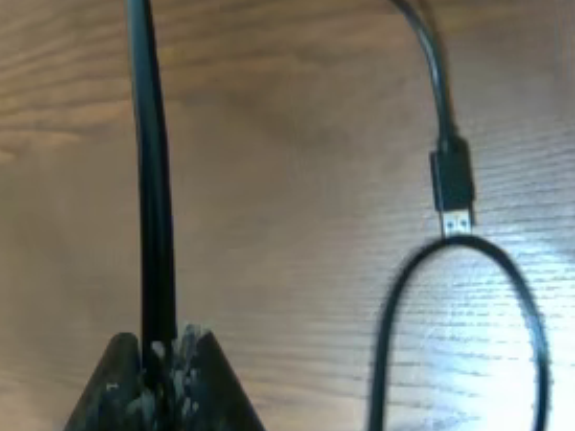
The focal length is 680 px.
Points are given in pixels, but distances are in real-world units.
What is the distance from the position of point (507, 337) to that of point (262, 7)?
198mm

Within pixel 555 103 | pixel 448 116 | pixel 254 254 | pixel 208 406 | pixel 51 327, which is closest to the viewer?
pixel 208 406

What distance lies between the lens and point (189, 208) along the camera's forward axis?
40.8 centimetres

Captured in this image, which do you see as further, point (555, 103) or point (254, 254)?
point (254, 254)

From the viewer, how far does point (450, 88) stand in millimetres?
323

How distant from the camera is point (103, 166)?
433 millimetres

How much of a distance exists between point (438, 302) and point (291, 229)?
0.267 ft

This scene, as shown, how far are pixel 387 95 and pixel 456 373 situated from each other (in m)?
0.14

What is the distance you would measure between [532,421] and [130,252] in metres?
0.24

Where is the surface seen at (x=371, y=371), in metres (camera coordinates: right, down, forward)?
(0.041, 0.080, 0.378)

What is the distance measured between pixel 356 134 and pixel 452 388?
0.13 meters

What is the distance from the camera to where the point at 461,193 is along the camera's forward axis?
333 mm

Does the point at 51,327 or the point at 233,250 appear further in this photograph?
the point at 51,327

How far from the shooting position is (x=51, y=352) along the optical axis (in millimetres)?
505

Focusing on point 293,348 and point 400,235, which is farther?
point 293,348

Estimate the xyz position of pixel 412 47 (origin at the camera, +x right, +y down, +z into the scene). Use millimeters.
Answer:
(56, -78, 325)

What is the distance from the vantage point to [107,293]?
45.9cm

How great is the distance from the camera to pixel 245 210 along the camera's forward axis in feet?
1.28

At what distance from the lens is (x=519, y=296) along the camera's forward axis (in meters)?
0.33

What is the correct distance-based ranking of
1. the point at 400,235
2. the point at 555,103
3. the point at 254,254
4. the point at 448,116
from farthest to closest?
the point at 254,254 > the point at 400,235 > the point at 448,116 > the point at 555,103

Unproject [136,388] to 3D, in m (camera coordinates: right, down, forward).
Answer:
(-0.017, 0.019, 0.076)

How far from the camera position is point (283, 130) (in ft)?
1.20

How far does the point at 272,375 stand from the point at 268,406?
0.070ft
